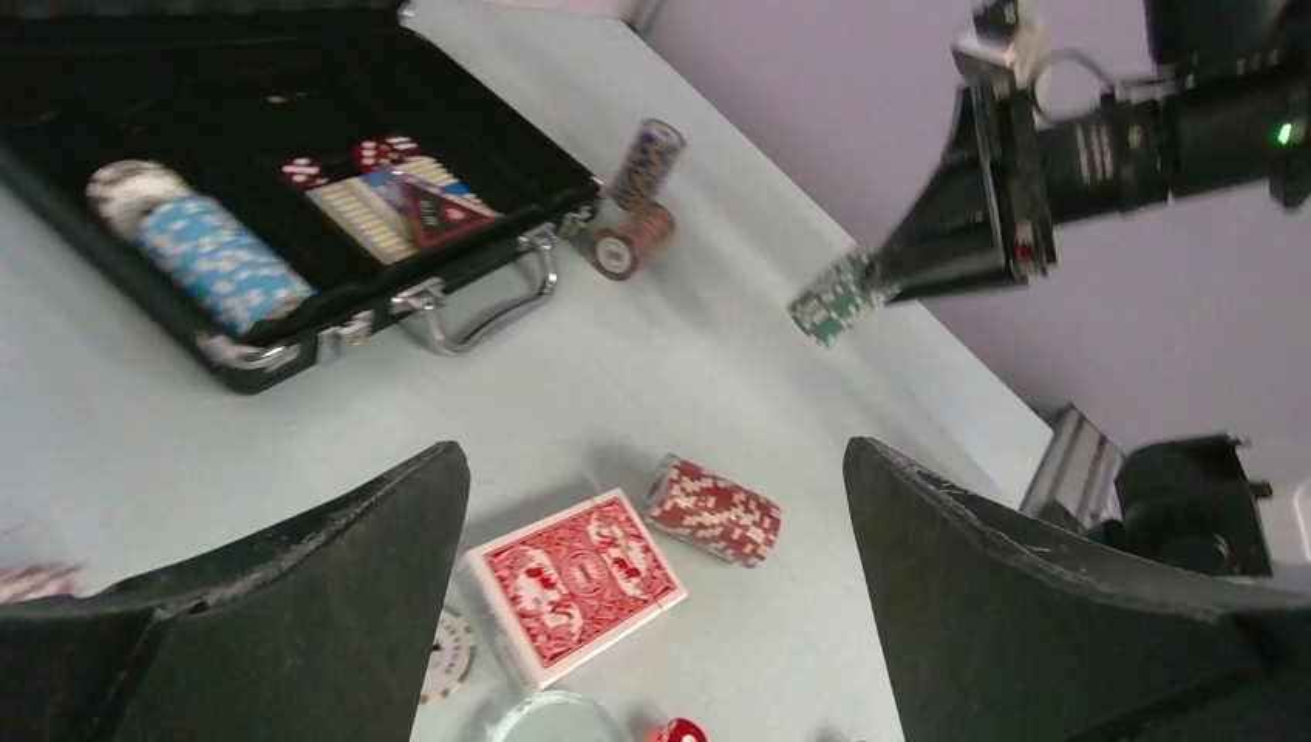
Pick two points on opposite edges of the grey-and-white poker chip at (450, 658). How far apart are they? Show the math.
Actual size ≈ 3.3 cm
Edge pixels: (441, 699), (461, 615)
Size in the image = √((461 - 441)² + (699 - 615)²) = 86 px
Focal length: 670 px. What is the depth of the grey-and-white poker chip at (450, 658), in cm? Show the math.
Distance = focal length · actual size / size in the image = 670 · 3.3 / 86 = 25.7 cm
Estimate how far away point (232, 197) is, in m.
0.337
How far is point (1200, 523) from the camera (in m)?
0.391
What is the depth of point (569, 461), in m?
0.366
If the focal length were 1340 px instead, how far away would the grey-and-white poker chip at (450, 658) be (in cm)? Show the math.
Distance = focal length · actual size / size in the image = 1340 · 3.3 / 86 = 51.4 cm
